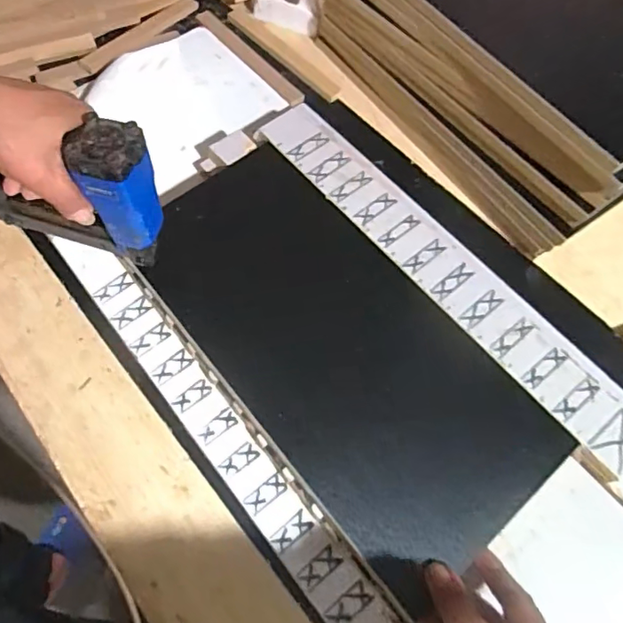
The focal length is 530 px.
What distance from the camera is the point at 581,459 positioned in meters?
0.462

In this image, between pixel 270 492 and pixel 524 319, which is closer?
pixel 270 492

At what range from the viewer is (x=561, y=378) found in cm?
47.1

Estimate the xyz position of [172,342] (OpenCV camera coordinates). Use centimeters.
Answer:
(-12.4, 2.6, 46.0)

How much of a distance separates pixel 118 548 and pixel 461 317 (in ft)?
1.095

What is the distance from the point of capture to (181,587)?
0.417 meters

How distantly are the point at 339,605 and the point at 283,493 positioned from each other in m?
0.081

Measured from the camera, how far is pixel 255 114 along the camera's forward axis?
56.6 cm

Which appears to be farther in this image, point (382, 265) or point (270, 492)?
point (382, 265)

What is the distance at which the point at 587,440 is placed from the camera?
1.483ft

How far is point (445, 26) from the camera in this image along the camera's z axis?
0.514 m

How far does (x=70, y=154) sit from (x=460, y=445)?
1.137ft

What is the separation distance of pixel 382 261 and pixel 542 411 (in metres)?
0.166

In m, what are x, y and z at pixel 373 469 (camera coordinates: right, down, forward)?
(0.041, 0.115, 0.426)

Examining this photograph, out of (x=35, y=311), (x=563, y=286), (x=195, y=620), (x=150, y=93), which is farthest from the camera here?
(x=563, y=286)

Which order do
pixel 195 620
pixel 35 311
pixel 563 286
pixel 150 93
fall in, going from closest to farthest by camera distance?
pixel 195 620 < pixel 35 311 < pixel 150 93 < pixel 563 286

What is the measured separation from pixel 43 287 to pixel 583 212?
50.4 centimetres

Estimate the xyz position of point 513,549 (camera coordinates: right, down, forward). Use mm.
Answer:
(138, 168, 435)

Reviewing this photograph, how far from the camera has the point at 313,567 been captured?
41.8 centimetres

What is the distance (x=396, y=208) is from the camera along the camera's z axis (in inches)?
20.07

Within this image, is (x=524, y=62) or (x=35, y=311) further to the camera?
(x=524, y=62)

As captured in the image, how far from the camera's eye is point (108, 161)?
29.7 cm

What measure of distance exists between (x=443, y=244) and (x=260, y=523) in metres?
0.283
